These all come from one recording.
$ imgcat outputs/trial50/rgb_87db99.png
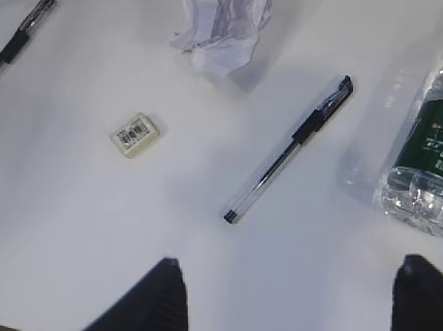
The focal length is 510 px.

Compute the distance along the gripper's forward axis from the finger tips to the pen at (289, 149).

267mm

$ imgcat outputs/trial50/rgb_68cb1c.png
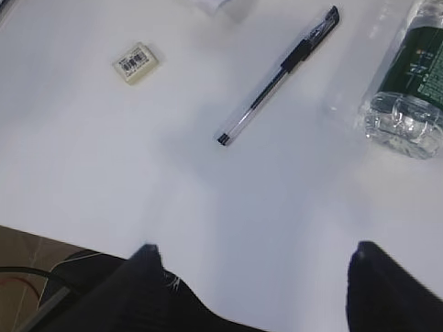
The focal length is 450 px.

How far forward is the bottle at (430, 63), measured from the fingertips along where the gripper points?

210mm

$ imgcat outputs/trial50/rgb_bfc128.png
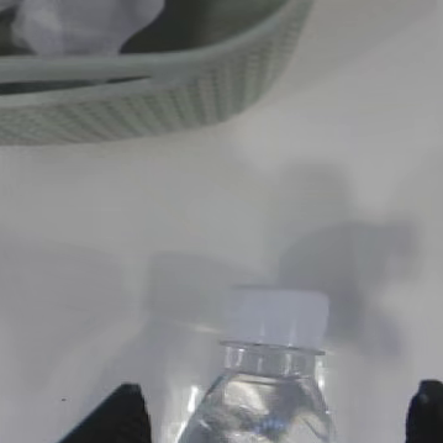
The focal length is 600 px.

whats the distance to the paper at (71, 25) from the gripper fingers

133mm

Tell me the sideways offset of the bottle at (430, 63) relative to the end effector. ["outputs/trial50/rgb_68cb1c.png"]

127mm right

